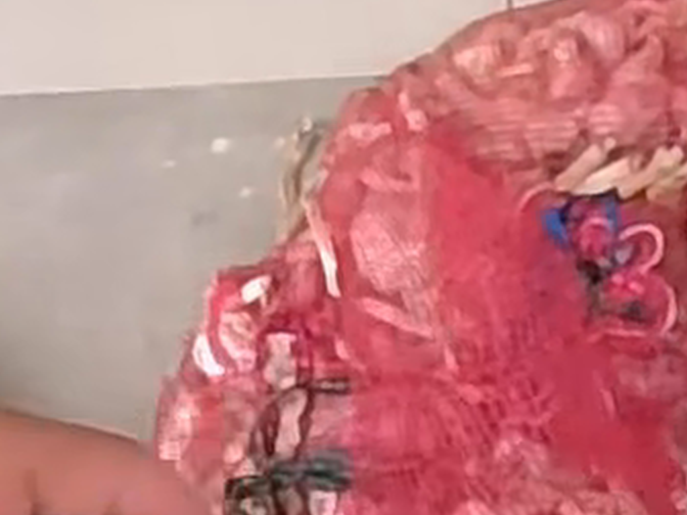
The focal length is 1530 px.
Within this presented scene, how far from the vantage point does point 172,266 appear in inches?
33.56

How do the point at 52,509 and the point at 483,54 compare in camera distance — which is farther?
the point at 483,54

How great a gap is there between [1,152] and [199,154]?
0.111m

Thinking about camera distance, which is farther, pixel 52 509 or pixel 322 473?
pixel 322 473

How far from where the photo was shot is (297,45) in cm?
89.8

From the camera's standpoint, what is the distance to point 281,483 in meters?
0.713

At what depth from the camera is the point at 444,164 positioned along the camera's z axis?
0.691 meters

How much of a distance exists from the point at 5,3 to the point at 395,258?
0.323 metres

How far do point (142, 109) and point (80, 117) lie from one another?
0.035 meters

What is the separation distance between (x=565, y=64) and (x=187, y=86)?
0.718ft

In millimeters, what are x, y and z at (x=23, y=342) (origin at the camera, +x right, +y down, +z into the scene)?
(-167, 45, 845)

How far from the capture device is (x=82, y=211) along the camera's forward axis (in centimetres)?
87.6

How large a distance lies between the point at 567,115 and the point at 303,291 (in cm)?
17.7

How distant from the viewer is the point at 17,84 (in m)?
0.910

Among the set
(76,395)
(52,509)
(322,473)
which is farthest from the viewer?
(76,395)

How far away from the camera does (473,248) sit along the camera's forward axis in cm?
69.4

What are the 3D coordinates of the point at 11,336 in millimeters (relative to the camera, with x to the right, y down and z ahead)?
(-174, 42, 849)

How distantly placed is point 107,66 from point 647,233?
1.229ft

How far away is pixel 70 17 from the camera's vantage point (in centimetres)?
93.0

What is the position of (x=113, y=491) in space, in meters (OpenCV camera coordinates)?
(-0.035, 0.036, 0.243)

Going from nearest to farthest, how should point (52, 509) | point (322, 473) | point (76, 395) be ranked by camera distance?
1. point (52, 509)
2. point (322, 473)
3. point (76, 395)

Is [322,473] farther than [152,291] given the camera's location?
No

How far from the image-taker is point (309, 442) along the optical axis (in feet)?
2.389
